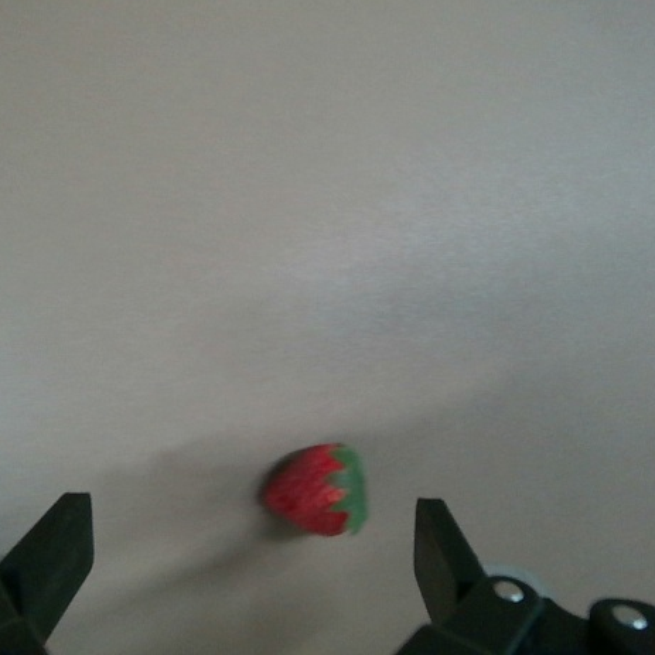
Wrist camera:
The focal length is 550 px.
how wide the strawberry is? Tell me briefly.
It measures about 3.7 centimetres.

